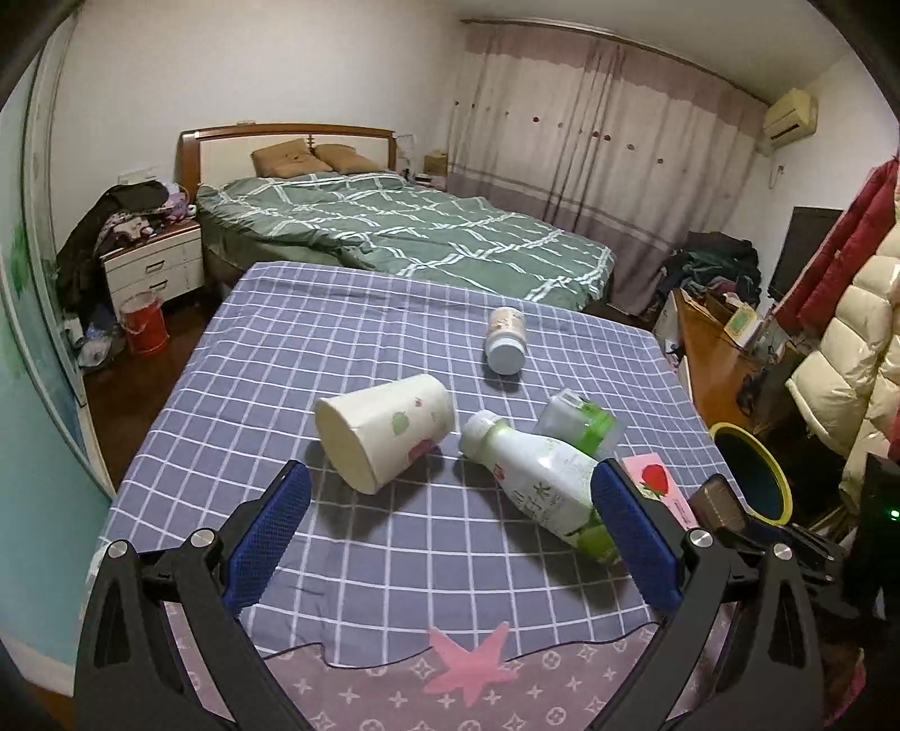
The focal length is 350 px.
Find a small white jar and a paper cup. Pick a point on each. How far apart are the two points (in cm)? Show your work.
Small white jar: pixel (505, 341), depth ≈ 35.7 cm
Paper cup: pixel (386, 431), depth ≈ 21.1 cm
Gap across the image ≈ 12.0 cm
Depth gap = 35.7 − 21.1 = 14.6 cm
Distance = √(gap across the image² + depth gap²) = √(12.0² + 14.6²) = 18.9 cm
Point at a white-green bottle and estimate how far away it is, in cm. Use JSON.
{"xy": [540, 484], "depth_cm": 21.3}
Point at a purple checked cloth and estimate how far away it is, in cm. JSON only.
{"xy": [315, 360], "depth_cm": 33.2}
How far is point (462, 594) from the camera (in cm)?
18.3
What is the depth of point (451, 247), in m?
1.26
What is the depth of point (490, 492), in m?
0.25
